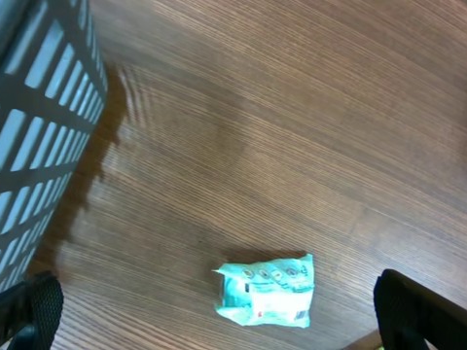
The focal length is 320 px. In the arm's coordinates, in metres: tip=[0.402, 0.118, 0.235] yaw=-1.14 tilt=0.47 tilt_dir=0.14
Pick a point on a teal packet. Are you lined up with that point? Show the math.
Teal packet: at (265, 290)
Spot straight below the gripper: (185, 204)
Error right in the image ≈ 0.077 m
Error up in the image ≈ -0.081 m
Image right, in the arm's axes = (cos(yaw), sin(yaw)) = (cos(-1.14), sin(-1.14)) = (0.418, -0.909)
Image up, in the arm's axes = (-sin(yaw), cos(yaw)) = (0.909, 0.418)
Move = error right × image right + error up × image up = 0.077 × (0.418, -0.909) + (-0.081) × (0.909, 0.418) = (-0.041, -0.104) m
Goal = tip + move = (0.402, 0.118) + (-0.041, -0.104) = (0.361, 0.014) m
Length of the move = √((-0.041)² + (-0.104)²) = 0.112 m
Lined up (within 0.02 m)? 0.112 ≥ 0.02, so no
